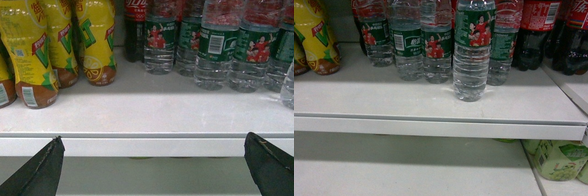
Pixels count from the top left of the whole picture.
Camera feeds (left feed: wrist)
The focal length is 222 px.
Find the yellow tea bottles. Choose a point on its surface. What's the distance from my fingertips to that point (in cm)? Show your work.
Where the fingertips would meet: pixel (152, 147), depth ~ 10.0 cm
Yellow tea bottles: pixel (29, 37), depth ~ 30.8 cm
Ahead = object depth - fingertip depth = 30.8 - 10.0 = 20.8 cm
Right of the fingertips ~ -15.4 cm
Down from the fingertips ~ -10.8 cm
Distance = sqrt(ahead**2 + right**2 + down**2) = sqrt(20.8**2 + (-15.4)**2 + (-10.8)**2) = 28.0 cm
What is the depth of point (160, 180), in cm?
55.1
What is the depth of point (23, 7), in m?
0.292
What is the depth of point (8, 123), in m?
0.337
